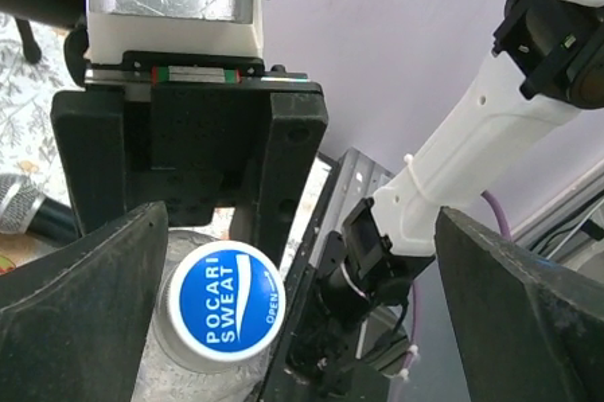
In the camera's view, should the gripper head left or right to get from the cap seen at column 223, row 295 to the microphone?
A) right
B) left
B
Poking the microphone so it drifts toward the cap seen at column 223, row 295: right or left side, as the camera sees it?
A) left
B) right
A
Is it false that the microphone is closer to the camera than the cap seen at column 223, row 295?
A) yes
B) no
A
